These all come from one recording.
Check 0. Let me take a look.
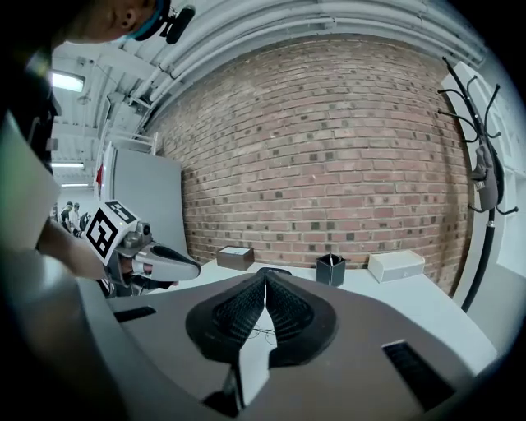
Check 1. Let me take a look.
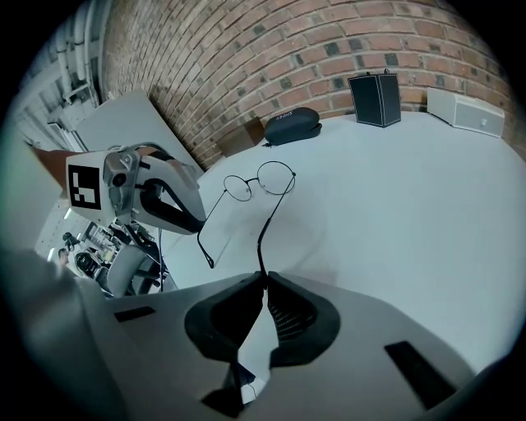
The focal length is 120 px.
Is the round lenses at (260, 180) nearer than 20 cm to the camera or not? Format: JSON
{"answer": false}
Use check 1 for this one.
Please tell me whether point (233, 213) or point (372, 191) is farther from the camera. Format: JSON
{"answer": "point (233, 213)"}
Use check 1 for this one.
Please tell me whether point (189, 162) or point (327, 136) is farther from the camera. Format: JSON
{"answer": "point (189, 162)"}
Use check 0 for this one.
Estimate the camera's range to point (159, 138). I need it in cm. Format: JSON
{"answer_cm": 113.7}
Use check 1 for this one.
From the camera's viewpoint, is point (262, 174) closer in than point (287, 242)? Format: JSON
{"answer": false}
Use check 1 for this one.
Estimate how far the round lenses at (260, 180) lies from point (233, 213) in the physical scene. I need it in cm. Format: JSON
{"answer_cm": 8.8}
